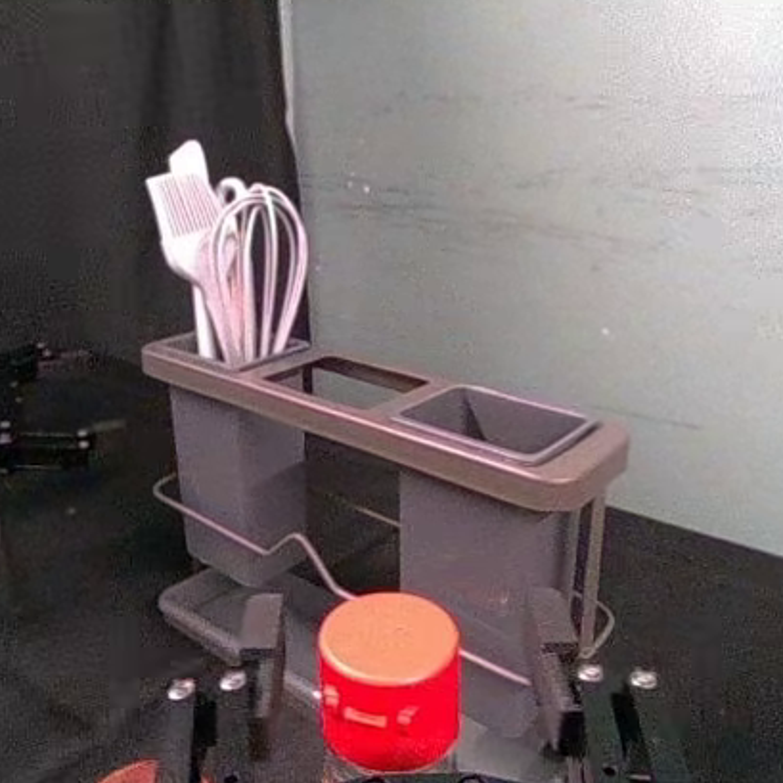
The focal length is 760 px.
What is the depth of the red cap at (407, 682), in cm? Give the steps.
Real size ≈ 2.8 cm
Edges: (320, 682), (460, 682)
Size in pixels = 460 − 320 = 140 px
Distance = focal length × real size / size in pixels = 760 × 2.8 / 140 = 15.2 cm
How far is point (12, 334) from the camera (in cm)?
89.0
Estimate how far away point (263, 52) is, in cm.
94.8
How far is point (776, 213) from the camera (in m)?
0.688
